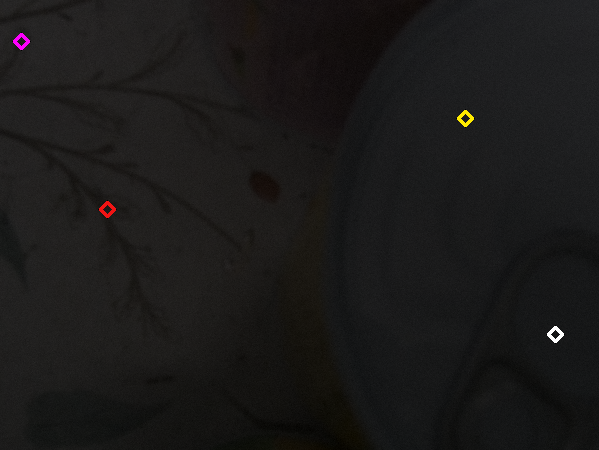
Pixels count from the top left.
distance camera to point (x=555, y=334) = 2.5 in
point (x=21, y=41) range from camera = 4.9 in
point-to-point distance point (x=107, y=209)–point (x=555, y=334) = 3.8 in
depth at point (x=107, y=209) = 4.7 in
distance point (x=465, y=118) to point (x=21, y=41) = 4.2 in
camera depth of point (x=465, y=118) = 2.6 in
